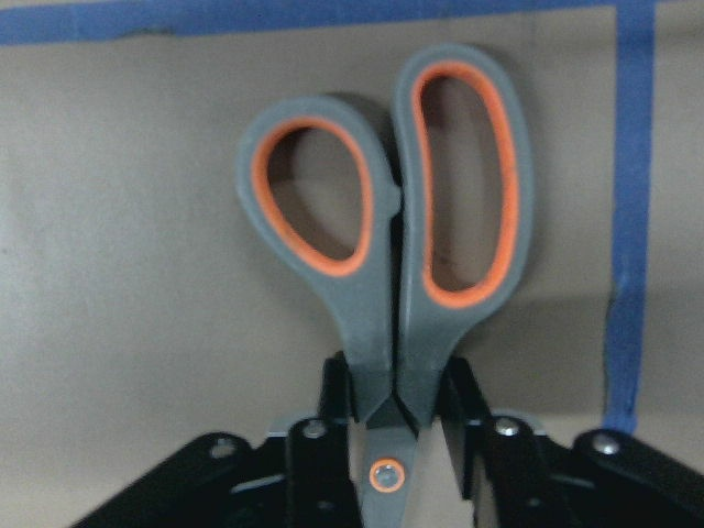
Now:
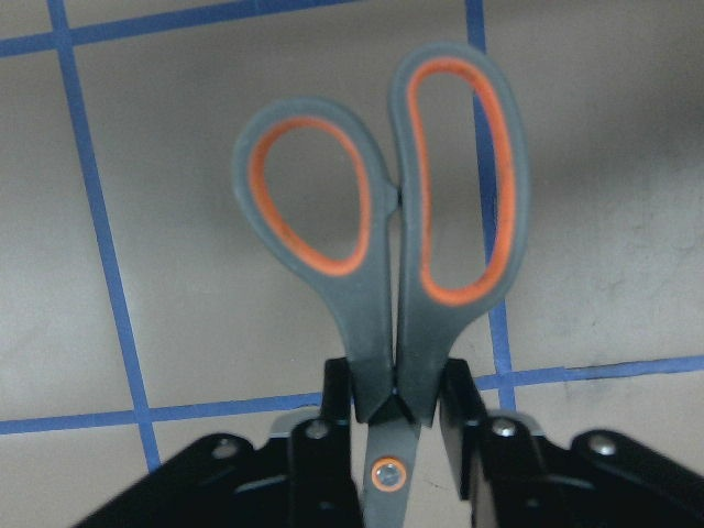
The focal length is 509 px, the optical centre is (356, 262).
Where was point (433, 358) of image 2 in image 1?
moved
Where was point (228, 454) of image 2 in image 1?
on the gripper
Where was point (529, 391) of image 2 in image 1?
out of view
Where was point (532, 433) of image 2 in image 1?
on the gripper
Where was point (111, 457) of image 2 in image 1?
out of view
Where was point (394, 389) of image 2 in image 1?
moved
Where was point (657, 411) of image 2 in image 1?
out of view
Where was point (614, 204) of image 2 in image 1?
out of view
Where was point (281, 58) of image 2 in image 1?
out of view
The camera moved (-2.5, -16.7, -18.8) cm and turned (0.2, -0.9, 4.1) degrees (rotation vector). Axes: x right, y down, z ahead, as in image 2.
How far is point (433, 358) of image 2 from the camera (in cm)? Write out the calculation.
Same point in image 1: it moved, so can't triangulate
Depth by eye ≈ 14.1 cm
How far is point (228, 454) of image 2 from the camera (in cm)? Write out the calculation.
Same point in image 1: it moves with the camera, so can't triangulate
Depth by eye ≈ 10.2 cm
